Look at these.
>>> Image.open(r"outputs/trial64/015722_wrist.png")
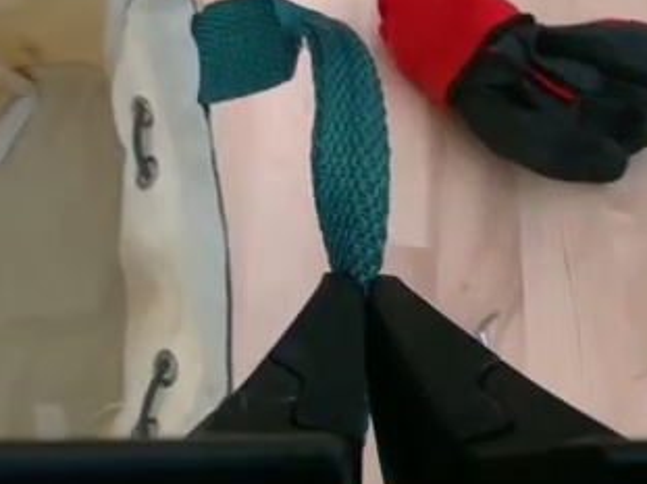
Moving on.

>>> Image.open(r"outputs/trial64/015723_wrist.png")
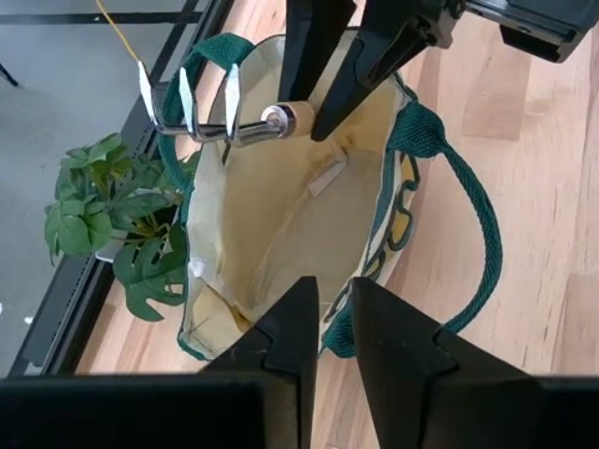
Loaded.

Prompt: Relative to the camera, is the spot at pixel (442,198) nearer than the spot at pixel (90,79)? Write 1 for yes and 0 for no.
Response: 1

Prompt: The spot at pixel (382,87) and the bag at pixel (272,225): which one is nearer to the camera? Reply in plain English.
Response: Between the spot at pixel (382,87) and the bag at pixel (272,225), the one that comes first in depth is the spot at pixel (382,87).

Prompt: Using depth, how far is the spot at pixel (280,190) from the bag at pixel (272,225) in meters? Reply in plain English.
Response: The distance of the spot at pixel (280,190) from the bag at pixel (272,225) is about 0.032 m.

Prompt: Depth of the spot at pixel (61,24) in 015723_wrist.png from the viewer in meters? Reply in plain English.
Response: The depth at the spot at pixel (61,24) in 015723_wrist.png is 2.171 m.

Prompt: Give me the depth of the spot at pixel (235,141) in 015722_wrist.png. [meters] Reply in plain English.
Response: The z-distance from the camera to the spot at pixel (235,141) in 015722_wrist.png is 0.342 m.

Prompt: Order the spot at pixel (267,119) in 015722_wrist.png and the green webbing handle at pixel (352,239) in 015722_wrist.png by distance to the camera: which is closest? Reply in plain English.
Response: Looking at the spot at pixel (267,119) in 015722_wrist.png and the green webbing handle at pixel (352,239) in 015722_wrist.png, the camera sits closer to the green webbing handle at pixel (352,239) in 015722_wrist.png.

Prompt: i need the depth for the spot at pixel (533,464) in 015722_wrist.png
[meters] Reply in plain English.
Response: In camera coordinates, the spot at pixel (533,464) in 015722_wrist.png has a depth of 0.047 m.

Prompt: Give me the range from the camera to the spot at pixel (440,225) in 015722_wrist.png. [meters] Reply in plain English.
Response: Measured from the camera, the spot at pixel (440,225) in 015722_wrist.png is 0.351 m away.

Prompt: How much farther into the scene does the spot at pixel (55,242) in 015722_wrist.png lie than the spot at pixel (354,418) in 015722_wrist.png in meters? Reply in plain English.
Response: Along the optical axis, the spot at pixel (55,242) in 015722_wrist.png is offset behind the spot at pixel (354,418) in 015722_wrist.png by 0.236 m.

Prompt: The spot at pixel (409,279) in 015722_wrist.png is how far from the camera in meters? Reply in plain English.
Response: The distance between the lens and the spot at pixel (409,279) in 015722_wrist.png is 0.339 m.

